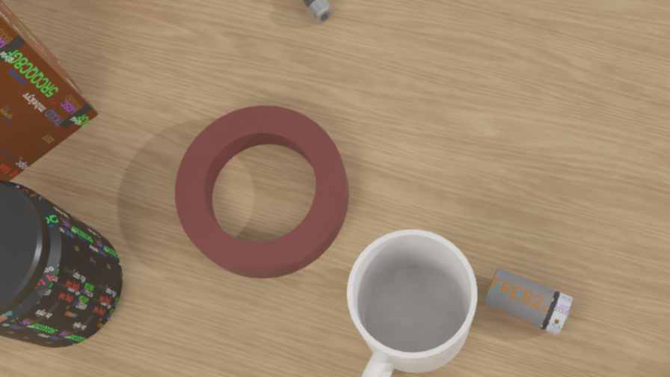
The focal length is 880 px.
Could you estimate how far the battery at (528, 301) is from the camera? It's roughly 0.549 meters from the lens.
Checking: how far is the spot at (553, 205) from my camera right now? Roughly 0.590 meters from the viewpoint.
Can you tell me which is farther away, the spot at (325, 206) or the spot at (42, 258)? It would be the spot at (325, 206).
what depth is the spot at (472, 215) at Looks like 0.594 meters.
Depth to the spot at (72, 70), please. Maybe 0.656 meters.
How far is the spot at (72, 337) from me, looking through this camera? The depth is 0.574 meters.
